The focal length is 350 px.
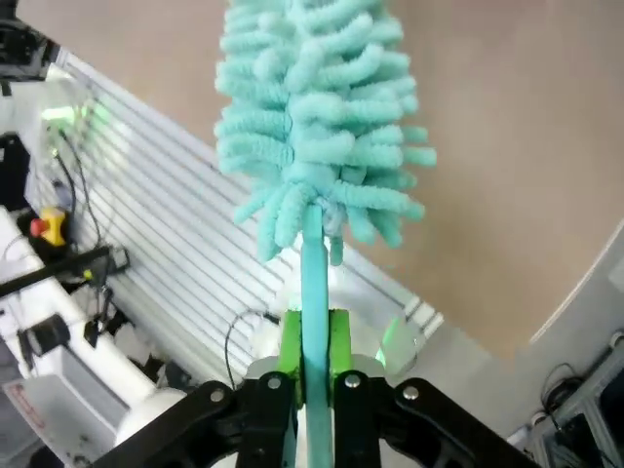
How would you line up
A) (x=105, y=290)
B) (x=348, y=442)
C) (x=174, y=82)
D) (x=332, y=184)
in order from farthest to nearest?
(x=105, y=290) > (x=174, y=82) > (x=332, y=184) > (x=348, y=442)

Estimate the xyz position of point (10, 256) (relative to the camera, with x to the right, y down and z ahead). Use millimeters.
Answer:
(-825, 41, 704)

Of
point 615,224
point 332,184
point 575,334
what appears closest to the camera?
point 332,184

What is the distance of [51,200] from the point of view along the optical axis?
73.4 centimetres

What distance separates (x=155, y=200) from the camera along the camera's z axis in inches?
24.76

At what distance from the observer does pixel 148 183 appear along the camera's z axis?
2.053 feet

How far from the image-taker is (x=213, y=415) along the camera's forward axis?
8.7 centimetres

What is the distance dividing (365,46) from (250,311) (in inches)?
22.25

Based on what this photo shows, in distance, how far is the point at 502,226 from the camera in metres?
0.330

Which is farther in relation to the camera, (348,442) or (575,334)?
(575,334)

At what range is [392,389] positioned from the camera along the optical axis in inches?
3.98

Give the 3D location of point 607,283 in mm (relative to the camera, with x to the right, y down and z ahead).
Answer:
(1164, 163, 1027)

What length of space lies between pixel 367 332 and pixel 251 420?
0.464 meters

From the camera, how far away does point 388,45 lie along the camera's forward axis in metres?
0.107

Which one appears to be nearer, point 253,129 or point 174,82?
point 253,129

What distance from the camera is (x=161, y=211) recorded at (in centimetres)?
63.0

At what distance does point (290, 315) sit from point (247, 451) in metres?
0.067

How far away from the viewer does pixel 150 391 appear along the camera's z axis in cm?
66.2

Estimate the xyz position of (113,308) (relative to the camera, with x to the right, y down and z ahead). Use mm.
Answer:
(-476, 160, 740)

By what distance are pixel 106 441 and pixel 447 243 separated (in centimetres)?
94.8

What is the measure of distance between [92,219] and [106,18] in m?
0.460

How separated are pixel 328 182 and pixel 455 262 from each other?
28.9 centimetres

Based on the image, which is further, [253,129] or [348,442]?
[253,129]
